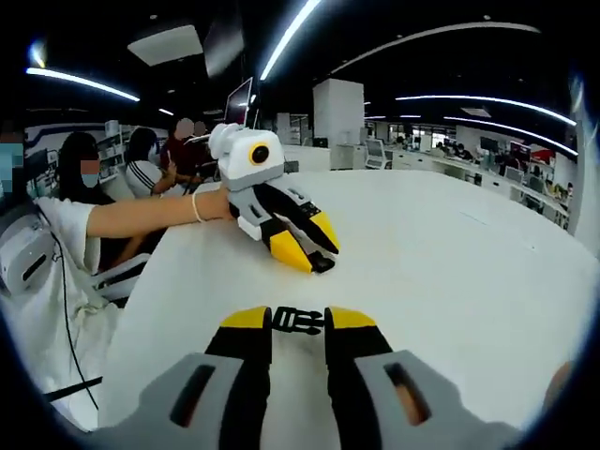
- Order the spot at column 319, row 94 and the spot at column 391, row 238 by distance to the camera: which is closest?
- Should be the spot at column 391, row 238.
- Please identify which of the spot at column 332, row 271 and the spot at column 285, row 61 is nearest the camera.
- The nearer one is the spot at column 332, row 271.
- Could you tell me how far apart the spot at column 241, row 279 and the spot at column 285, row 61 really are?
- Best guess: 188.0 inches.
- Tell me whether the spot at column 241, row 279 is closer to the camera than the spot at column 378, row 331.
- nope
